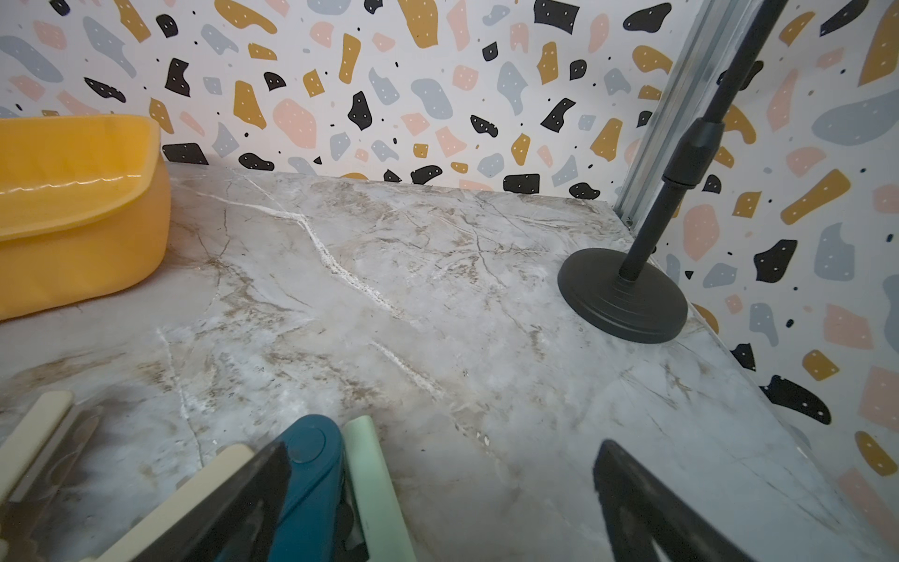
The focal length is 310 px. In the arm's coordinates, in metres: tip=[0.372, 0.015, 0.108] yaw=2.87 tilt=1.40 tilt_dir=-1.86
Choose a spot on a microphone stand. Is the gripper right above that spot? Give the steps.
Microphone stand: at (622, 297)
Spot straight below the gripper: (430, 560)
Offset right in the image ~ 0.163 m
Offset up in the image ~ 0.171 m
Image right, in the arm's axes = (cos(yaw), sin(yaw)) = (cos(2.87), sin(2.87)) = (-0.963, 0.268)
Image up, in the arm's axes = (-sin(yaw), cos(yaw)) = (-0.268, -0.963)
Move = offset right * image right + offset up * image up = 0.163 * (-0.963, 0.268) + 0.171 * (-0.268, -0.963) = (-0.203, -0.121) m
Target = tip + move = (0.372, 0.015) + (-0.203, -0.121) = (0.169, -0.106) m
Length of the move = sqrt((-0.203)**2 + (-0.121)**2) = 0.236 m
Lined up (within 0.02 m)? 0.236 >= 0.02, so no
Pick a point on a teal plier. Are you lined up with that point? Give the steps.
Teal plier: at (306, 467)
Spot straight below the gripper: (430, 560)
Offset right in the image ~ -0.057 m
Offset up in the image ~ 0.018 m
Image right, in the arm's axes = (cos(yaw), sin(yaw)) = (cos(2.87), sin(2.87)) = (-0.963, 0.268)
Image up, in the arm's axes = (-sin(yaw), cos(yaw)) = (-0.268, -0.963)
Move = offset right * image right + offset up * image up = -0.057 * (-0.963, 0.268) + 0.018 * (-0.268, -0.963) = (0.050, -0.033) m
Target = tip + move = (0.372, 0.015) + (0.050, -0.033) = (0.422, -0.018) m
Length of the move = sqrt(0.050**2 + (-0.033)**2) = 0.060 m
Lined up (within 0.02 m)? 0.060 >= 0.02, so no
